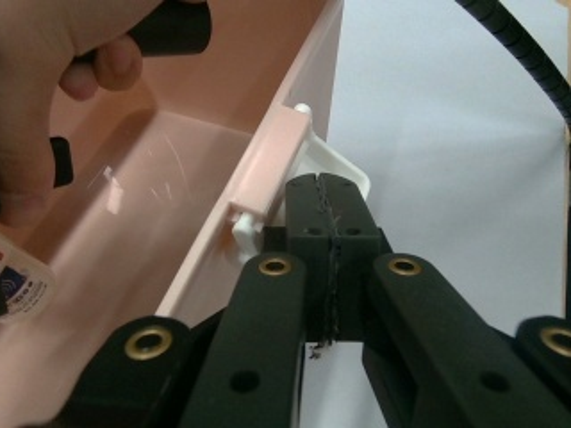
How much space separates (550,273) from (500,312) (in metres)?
0.039

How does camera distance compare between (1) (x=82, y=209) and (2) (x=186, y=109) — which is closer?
(1) (x=82, y=209)

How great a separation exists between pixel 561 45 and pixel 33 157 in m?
0.365

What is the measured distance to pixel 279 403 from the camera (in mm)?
47

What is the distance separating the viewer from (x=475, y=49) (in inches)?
11.78

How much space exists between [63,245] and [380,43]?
0.268m

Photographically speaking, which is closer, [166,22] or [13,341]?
[166,22]

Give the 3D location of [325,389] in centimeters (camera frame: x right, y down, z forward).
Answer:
(1.9, 8.4, 18.4)

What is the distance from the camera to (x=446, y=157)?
249 mm

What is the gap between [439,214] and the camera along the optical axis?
0.749ft

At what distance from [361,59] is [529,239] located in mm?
175

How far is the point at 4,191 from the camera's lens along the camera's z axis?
0.113 m

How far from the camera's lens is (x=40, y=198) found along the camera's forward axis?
0.121 m

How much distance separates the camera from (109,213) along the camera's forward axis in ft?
0.771

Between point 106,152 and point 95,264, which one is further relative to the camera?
point 106,152

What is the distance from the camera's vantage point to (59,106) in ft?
0.740

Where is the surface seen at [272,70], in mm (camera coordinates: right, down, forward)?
(-7, -78, 210)

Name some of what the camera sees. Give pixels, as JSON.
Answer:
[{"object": "white latch", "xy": [347, 166]}]
